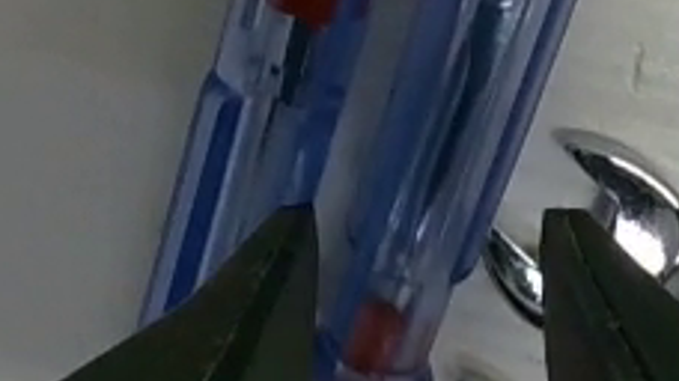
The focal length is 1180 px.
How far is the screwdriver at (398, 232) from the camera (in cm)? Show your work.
True size ~ 2.0 cm
Endpoints: (349, 215), (478, 260)
Apparent size = sqrt((478 - 349)**2 + (260 - 215)**2) = 137 px
Depth = focal length * true size / apparent size = 1180 * 2.0 / 137 = 17.2 cm
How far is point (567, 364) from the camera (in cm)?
12.2
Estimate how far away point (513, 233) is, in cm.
18.4
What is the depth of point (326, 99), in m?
0.17
